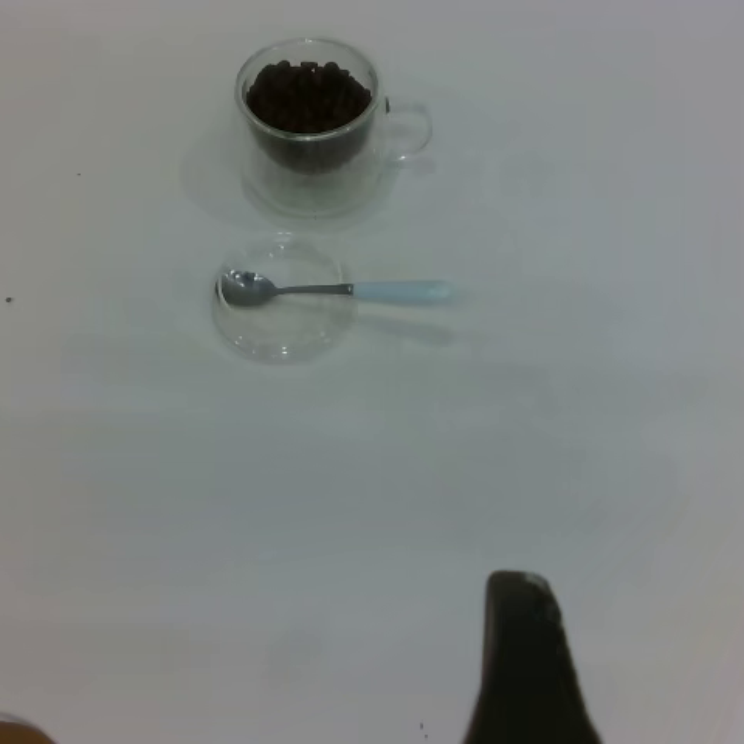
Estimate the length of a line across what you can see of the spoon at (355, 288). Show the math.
Physical span: about 14.0 cm
Edge pixels: (217, 288), (450, 288)
Span in pixels = 450 - 217 = 233 px
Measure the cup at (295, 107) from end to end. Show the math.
Physical span: about 11.1 cm
Edge pixels: (248, 60), (375, 187)
Span in pixels = sqrt((375 - 248)^2 + (187 - 60)^2) = 180 px
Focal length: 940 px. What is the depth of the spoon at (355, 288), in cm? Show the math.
Distance from the camera = focal length * physical span / span in pixels = 940 * 14.0 / 233 = 56.5 cm
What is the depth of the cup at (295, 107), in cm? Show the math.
Distance from the camera = focal length * physical span / span in pixels = 940 * 11.1 / 180 = 58.0 cm
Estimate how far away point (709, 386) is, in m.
0.53
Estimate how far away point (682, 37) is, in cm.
67.6
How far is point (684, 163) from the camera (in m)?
0.62
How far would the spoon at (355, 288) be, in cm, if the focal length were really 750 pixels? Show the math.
Distance from the camera = focal length * physical span / span in pixels = 750 * 14.0 / 233 = 45.1 cm
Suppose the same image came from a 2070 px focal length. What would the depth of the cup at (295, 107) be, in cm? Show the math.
Distance from the camera = focal length * physical span / span in pixels = 2070 * 11.1 / 180 = 127.7 cm
